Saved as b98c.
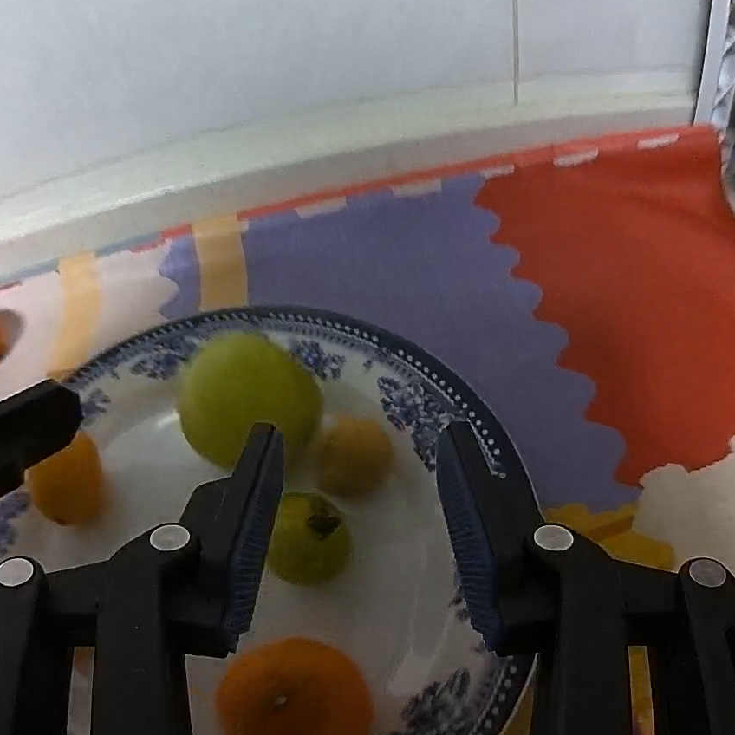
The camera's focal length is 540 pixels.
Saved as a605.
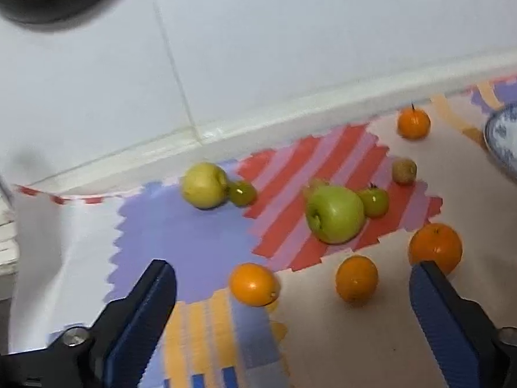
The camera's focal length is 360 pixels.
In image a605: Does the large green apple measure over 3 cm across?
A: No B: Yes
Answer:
B: Yes
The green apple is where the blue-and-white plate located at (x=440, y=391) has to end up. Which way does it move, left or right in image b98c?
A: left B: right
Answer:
A: left
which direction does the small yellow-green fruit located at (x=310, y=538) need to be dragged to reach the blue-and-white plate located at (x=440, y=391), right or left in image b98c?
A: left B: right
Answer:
B: right
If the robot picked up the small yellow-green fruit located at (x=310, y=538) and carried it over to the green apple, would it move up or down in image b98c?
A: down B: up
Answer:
B: up
